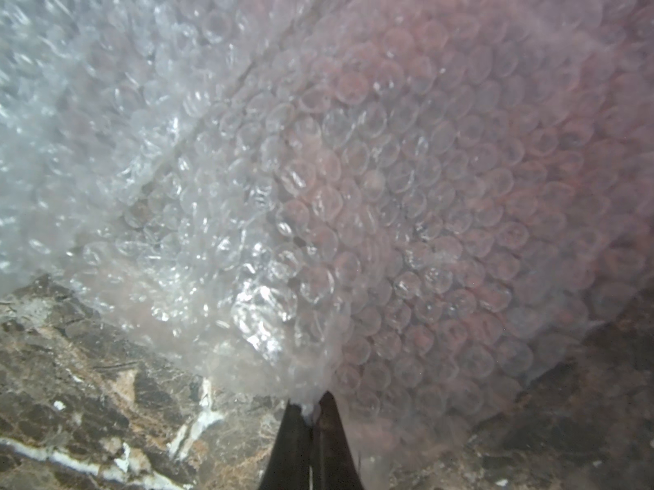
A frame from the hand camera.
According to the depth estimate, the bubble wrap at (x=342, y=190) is 9.5 centimetres from the camera.
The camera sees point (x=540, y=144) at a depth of 9.9 centimetres.
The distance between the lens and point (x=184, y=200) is 9.8 centimetres.
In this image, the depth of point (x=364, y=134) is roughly 9.4 centimetres.
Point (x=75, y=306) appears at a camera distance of 11.2 centimetres.
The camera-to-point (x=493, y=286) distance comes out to 10.4 centimetres.
